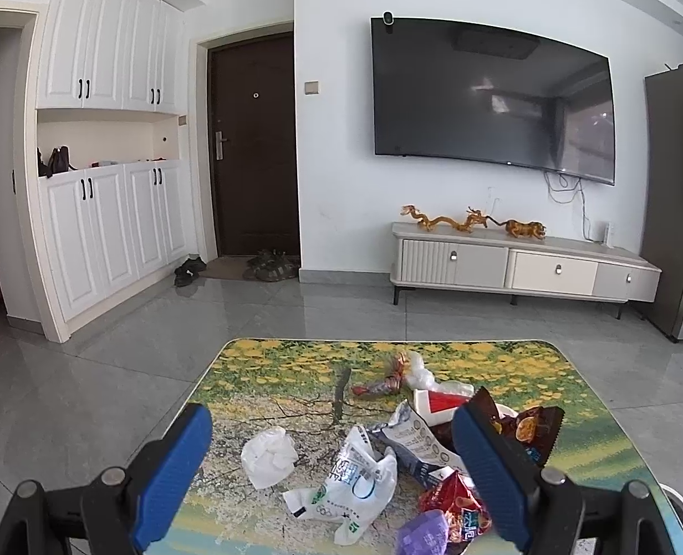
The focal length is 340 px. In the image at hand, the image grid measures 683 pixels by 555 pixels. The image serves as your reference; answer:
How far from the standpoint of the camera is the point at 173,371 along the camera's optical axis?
1.250 meters

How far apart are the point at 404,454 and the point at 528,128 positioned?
6.628 feet

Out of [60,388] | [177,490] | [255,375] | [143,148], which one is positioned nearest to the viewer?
[177,490]

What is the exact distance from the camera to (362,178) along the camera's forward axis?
1978 millimetres

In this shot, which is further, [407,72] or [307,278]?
[307,278]

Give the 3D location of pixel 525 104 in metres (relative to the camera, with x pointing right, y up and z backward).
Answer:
(1.081, 1.048, -1.612)

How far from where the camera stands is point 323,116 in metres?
1.913

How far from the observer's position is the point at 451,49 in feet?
5.224

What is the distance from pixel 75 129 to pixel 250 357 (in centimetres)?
221.0

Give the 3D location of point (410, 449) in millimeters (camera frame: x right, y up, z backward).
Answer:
(71, -173, -309)

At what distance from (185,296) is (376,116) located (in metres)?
1.636

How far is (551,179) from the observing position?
5.787 ft

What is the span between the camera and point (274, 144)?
2.606 metres

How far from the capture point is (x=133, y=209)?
201.5cm

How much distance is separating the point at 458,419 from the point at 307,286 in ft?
6.839

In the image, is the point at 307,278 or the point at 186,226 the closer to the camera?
the point at 307,278

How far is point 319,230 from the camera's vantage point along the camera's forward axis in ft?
7.017

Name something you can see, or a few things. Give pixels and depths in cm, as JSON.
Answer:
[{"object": "red snack packet", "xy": [454, 503], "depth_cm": 20.8}, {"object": "dark door", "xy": [254, 148], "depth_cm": 264.5}, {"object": "white plastic bag", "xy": [353, 486], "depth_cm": 26.0}, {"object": "brown wrapper", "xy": [530, 426], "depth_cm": 25.4}, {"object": "crumpled white tissue", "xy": [269, 456], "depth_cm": 29.9}]
